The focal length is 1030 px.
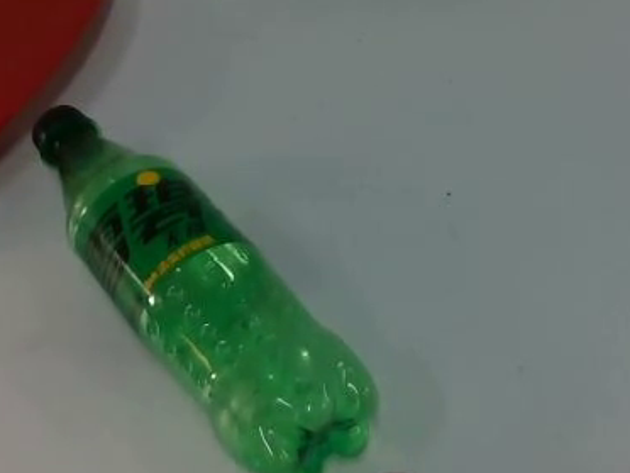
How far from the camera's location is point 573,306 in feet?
1.55

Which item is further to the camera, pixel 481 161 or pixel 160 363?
pixel 481 161

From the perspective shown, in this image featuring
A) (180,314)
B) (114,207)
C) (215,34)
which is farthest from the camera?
(215,34)

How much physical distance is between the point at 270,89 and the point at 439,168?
0.12 m

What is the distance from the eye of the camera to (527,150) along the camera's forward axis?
54.3 cm

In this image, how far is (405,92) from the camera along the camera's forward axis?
0.58m

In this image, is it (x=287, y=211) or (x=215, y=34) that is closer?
(x=287, y=211)

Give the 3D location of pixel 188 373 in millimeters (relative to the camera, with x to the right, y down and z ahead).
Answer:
(-53, 58, 436)

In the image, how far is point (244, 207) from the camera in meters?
0.54

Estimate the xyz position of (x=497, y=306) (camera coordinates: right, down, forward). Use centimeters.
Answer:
(8.5, 3.3, 47.7)

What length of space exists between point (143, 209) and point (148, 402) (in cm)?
8.6

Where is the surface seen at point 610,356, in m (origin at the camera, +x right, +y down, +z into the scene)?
(0.132, 0.054, 0.452)

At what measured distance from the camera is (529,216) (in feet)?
1.68

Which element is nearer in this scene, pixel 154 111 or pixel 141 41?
pixel 154 111

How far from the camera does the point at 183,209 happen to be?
465mm

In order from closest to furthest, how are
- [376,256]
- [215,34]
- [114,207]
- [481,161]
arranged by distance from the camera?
1. [114,207]
2. [376,256]
3. [481,161]
4. [215,34]

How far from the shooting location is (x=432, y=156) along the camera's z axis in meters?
0.55

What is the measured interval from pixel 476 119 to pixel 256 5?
0.17m

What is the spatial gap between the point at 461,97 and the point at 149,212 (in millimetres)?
202

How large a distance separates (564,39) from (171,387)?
307 millimetres

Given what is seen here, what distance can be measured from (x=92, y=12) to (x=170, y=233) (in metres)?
0.22

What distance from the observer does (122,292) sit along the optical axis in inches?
17.97

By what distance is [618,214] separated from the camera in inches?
19.93
